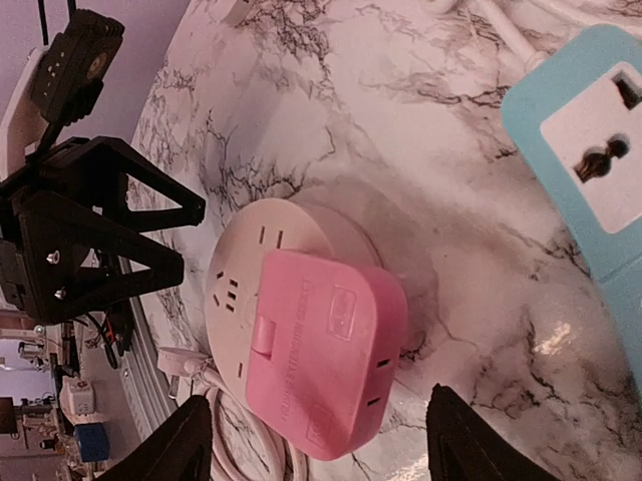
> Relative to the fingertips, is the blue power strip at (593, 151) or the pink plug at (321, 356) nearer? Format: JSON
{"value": "pink plug"}
